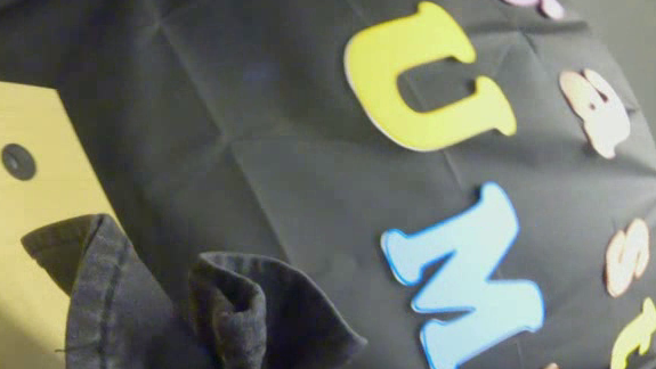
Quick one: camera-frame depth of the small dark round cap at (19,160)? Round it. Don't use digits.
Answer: thirty-five centimetres
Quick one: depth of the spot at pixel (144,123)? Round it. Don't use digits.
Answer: sixty-nine centimetres
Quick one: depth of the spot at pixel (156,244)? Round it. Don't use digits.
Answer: sixty-five centimetres
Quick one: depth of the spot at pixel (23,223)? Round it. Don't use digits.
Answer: thirty-one centimetres
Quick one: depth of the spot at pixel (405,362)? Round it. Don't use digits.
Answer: sixty-six centimetres
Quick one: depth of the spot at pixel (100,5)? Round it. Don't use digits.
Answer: seventy-seven centimetres
